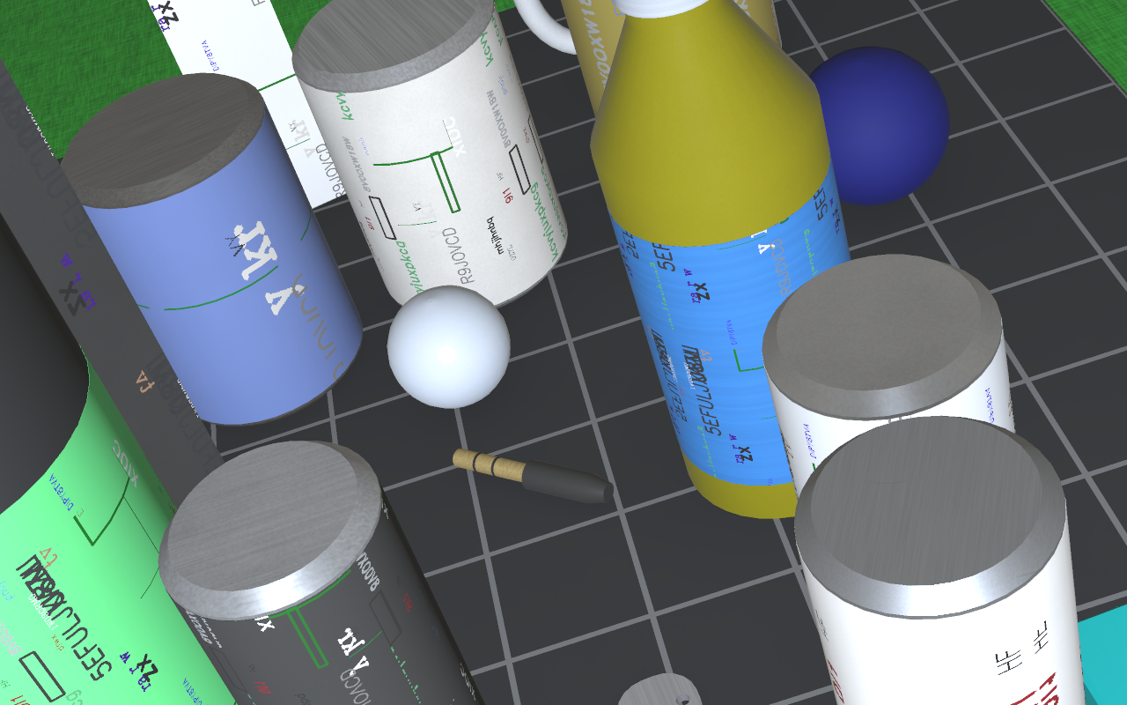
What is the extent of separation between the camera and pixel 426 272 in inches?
24.37

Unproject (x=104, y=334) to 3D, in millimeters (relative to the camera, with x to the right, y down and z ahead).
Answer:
(-134, -5, 497)

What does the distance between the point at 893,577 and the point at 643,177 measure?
0.519ft

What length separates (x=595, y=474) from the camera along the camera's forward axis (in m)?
0.544

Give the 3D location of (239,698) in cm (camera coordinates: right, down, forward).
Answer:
(-7.5, 8.0, 39.3)

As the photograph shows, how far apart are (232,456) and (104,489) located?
0.216 m

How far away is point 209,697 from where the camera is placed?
436 mm

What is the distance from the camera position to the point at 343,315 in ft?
2.034

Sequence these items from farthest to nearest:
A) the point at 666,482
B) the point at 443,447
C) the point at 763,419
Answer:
the point at 443,447 → the point at 666,482 → the point at 763,419

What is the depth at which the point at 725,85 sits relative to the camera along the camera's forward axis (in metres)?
0.434

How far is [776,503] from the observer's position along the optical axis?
0.517m

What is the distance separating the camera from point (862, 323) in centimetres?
37.6

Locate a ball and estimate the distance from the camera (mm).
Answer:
(448, 346), 569 mm

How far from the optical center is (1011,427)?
38.5 centimetres

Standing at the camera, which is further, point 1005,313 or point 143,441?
point 1005,313

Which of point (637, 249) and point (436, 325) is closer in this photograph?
point (637, 249)

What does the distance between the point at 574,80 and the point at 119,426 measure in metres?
0.374

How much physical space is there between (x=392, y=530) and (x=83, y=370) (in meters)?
0.083
